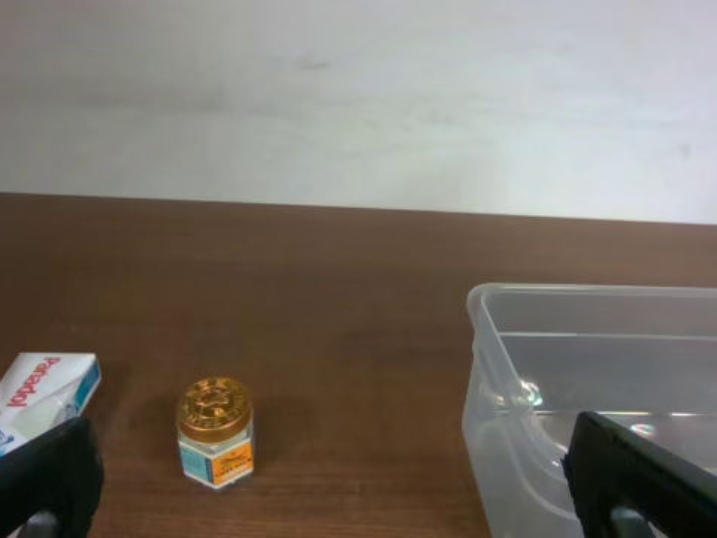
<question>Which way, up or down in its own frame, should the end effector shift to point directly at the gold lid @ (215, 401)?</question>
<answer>down</answer>
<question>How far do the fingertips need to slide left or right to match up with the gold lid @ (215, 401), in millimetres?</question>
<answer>left 67 mm</answer>
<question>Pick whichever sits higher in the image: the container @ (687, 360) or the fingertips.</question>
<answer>the container @ (687, 360)</answer>
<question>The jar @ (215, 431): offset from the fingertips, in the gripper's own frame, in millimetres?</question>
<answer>left 64 mm, down 113 mm, forward 117 mm</answer>
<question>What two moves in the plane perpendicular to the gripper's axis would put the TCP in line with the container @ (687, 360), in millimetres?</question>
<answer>right 223 mm, down 116 mm</answer>
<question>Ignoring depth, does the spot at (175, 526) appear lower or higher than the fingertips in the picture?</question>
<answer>lower</answer>
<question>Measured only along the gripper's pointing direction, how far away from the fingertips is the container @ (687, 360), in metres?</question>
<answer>about 0.181 m</answer>
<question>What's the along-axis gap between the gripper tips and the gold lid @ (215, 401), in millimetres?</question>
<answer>about 134 mm</answer>
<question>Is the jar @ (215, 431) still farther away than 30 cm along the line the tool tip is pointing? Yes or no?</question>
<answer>no</answer>
